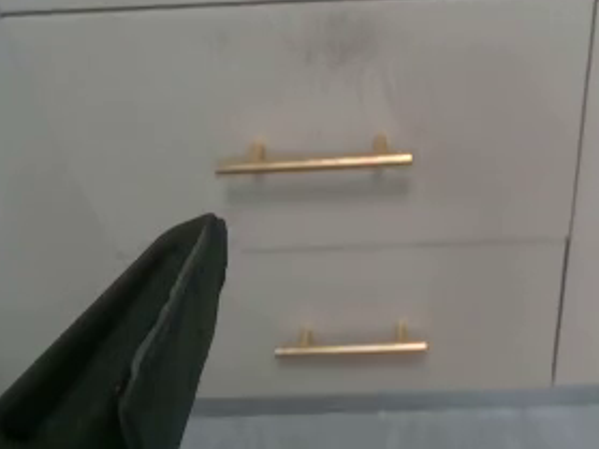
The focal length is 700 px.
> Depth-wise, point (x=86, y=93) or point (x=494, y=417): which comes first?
point (x=86, y=93)
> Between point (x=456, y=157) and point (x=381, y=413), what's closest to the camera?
point (x=456, y=157)
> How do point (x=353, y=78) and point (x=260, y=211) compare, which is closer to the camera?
point (x=353, y=78)
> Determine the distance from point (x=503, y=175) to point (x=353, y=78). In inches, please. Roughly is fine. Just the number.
6
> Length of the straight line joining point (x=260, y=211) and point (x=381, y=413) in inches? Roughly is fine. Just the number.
13
